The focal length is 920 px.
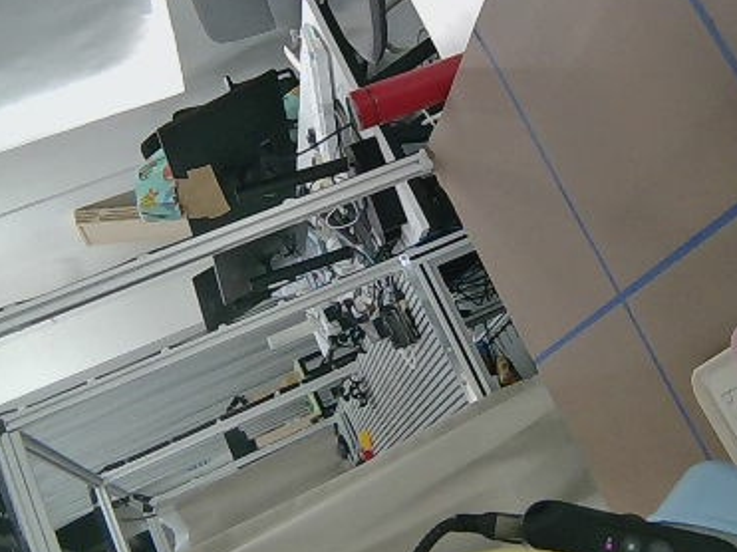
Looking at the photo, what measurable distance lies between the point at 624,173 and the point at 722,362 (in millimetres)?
224

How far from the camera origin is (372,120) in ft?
4.726

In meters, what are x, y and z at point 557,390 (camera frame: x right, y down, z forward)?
(0.295, 0.179, 1.432)

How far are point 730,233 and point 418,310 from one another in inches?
54.91

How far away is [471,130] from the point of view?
1.343m

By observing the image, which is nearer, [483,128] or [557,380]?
[483,128]

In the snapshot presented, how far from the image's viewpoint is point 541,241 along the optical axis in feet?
4.131

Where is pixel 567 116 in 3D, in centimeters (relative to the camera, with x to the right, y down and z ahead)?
(23.1, -18.6, 104.8)

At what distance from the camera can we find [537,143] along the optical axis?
115.4 cm

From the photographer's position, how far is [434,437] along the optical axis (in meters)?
1.982

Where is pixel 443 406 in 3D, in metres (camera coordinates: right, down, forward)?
(0.191, 0.326, 2.322)

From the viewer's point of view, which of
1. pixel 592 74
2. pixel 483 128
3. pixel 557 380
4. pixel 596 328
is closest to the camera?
pixel 592 74

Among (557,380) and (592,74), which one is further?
(557,380)

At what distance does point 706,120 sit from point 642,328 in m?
0.347

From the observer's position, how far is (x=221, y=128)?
7.483 ft

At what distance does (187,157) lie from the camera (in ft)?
7.409

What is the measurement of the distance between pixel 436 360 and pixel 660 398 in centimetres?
111.8

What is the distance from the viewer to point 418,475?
1.951 m

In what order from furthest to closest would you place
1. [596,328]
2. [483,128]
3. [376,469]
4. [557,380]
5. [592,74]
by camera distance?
[376,469], [557,380], [483,128], [596,328], [592,74]

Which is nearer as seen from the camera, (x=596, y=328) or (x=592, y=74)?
(x=592, y=74)

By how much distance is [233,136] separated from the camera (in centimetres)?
231.4

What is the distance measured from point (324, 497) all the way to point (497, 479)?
36.5 centimetres

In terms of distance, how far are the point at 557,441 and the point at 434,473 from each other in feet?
0.908
